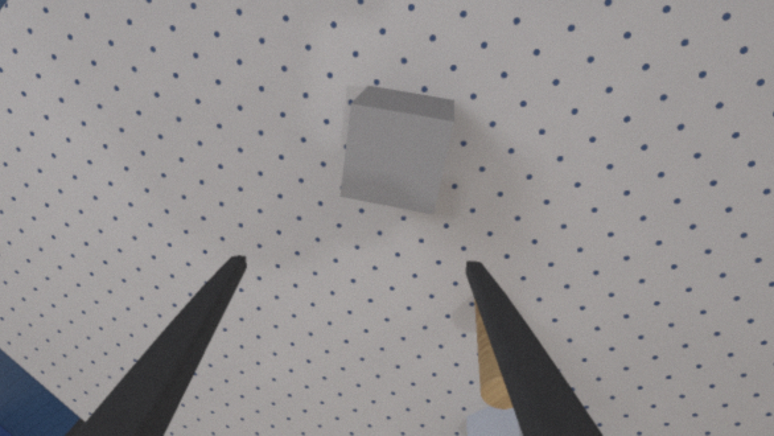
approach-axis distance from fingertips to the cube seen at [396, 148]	0.053 meters
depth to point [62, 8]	0.227 meters
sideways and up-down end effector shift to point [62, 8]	left: 0.150 meters; up: 0.077 meters
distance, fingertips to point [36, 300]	0.289 meters
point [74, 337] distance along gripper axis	0.138 meters
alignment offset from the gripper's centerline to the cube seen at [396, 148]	right: 0.015 meters; up: 0.023 meters
